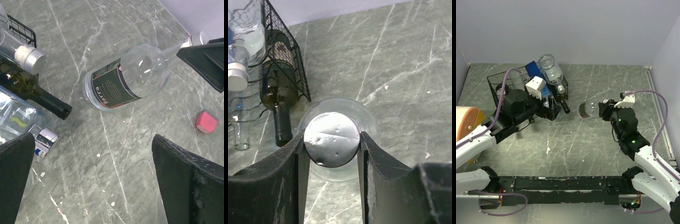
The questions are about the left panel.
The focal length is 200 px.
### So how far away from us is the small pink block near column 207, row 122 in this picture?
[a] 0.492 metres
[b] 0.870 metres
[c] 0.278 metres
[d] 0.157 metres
[a] 0.492 metres

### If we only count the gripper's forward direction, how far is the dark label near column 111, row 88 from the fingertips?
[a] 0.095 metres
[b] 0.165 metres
[b] 0.165 metres

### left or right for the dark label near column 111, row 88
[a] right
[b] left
[a] right

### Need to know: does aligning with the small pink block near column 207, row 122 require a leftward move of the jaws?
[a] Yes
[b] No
[b] No

